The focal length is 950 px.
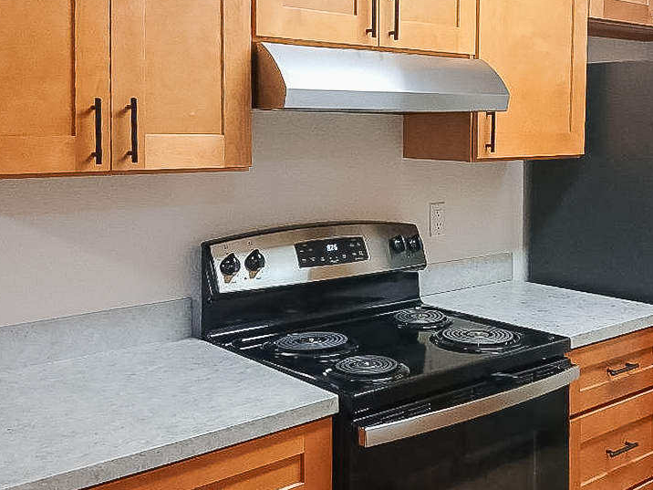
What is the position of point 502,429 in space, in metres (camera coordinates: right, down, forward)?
(0.43, 0.45, 2.27)

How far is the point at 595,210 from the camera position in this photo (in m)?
3.06

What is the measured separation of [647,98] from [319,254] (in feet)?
3.76

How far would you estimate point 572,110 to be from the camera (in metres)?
2.85

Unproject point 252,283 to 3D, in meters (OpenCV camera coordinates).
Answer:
(-0.19, 0.10, 2.49)

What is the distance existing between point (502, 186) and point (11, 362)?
5.69 feet

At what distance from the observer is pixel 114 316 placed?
7.70 feet

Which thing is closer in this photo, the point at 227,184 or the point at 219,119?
the point at 219,119

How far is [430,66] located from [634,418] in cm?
123

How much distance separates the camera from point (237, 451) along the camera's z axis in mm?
1862

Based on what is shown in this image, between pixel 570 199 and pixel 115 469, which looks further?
pixel 570 199

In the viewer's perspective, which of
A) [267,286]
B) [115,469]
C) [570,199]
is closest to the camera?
[115,469]

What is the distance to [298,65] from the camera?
2.12 m

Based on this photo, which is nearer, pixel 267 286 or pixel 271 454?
pixel 271 454

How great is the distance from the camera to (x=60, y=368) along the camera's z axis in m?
2.24

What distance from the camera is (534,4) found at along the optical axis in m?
2.71

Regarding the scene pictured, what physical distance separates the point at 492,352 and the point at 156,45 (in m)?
1.06

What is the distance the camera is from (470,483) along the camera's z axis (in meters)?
2.22

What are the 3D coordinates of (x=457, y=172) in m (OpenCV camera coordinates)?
(0.43, -0.24, 3.10)

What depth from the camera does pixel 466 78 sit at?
2.44 m

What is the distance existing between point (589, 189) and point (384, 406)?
4.48 ft

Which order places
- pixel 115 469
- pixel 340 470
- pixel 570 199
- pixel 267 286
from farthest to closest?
1. pixel 570 199
2. pixel 267 286
3. pixel 340 470
4. pixel 115 469

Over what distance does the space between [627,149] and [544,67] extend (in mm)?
429
